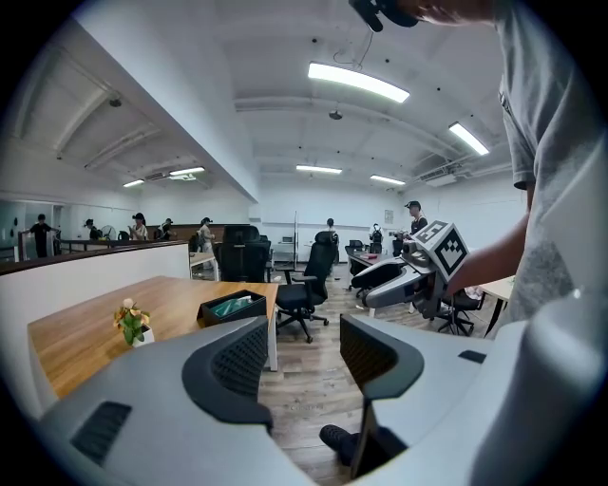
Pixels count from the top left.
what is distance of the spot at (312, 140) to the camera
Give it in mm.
Somewhere near 3196 millimeters.
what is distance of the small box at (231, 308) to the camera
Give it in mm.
Somewhere near 426 millimeters.
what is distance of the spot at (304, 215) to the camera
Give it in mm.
Somewhere near 4843 millimeters.
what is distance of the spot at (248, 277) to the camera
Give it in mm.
Somewhere near 1364 millimeters.
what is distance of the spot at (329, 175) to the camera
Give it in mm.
Somewhere near 4707 millimeters.
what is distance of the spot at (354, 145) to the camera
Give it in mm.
Somewhere near 3271 millimeters.
